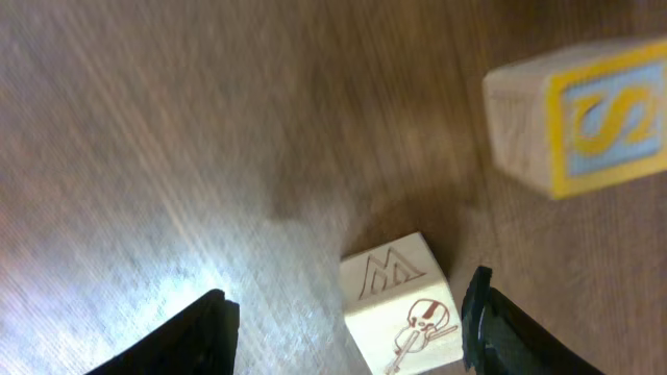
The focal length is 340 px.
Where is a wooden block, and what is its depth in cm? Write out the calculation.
Pixel: (401, 316)
Opposite edges: (349, 328), (449, 291)
Size in pixels = sqrt((449 - 349)^2 + (328 - 291)^2) = 107 px
True size: about 3.2 cm
Distance = focal length * true size / size in pixels = 340 * 3.2 / 107 = 10.2 cm
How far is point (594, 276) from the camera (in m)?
0.127
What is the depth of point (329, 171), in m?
0.112
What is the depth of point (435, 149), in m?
0.110
